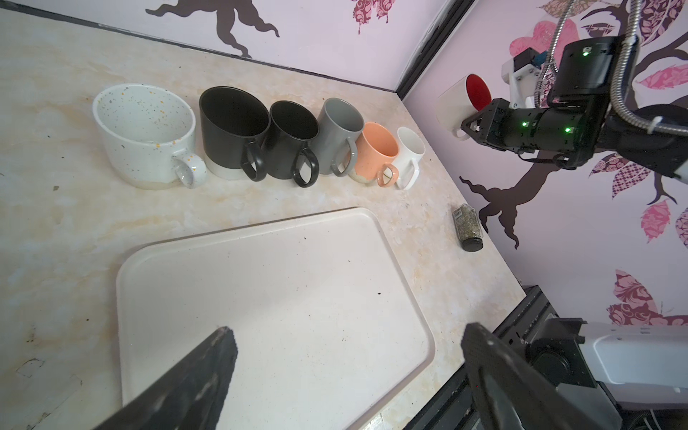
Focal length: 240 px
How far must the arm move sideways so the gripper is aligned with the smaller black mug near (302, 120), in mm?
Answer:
Roughly 74 mm left for the smaller black mug near (302, 120).
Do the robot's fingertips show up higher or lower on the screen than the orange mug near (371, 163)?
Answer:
In the shot, the robot's fingertips appear lower than the orange mug near (371, 163).
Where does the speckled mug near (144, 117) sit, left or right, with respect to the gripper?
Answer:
From what I can see, left.
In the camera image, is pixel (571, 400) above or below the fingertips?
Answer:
In the camera image, pixel (571, 400) is below the fingertips.
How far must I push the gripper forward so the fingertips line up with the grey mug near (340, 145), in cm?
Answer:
The grey mug near (340, 145): 36.1 cm.
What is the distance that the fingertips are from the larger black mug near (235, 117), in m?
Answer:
Close to 0.364 m.
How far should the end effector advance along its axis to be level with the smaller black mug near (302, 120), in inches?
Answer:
It's 14.6 in.
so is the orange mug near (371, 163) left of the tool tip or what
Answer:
no
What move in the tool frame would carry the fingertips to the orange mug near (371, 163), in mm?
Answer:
Using the gripper's own axes, the move from the fingertips to the orange mug near (371, 163) is 51 mm right, 55 mm down and 388 mm forward.
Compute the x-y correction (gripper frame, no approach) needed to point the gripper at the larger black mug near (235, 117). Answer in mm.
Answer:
To center the larger black mug near (235, 117) on the tool axis, the gripper moves 167 mm left and 35 mm up.
